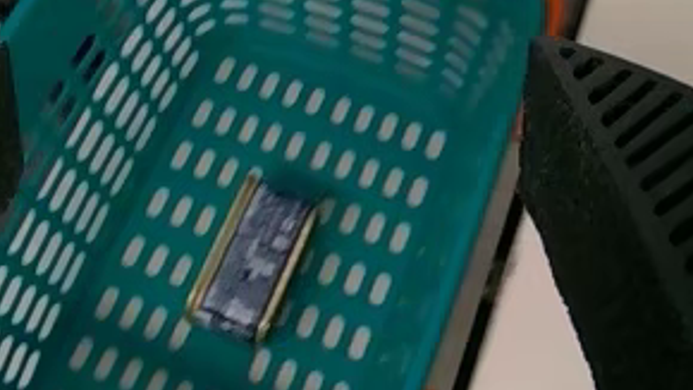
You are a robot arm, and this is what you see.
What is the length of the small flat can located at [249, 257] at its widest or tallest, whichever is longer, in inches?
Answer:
3.7 inches end to end.
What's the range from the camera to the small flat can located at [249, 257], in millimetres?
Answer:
Around 584 millimetres.
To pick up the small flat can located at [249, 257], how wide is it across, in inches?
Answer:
Approximately 2.0 inches.
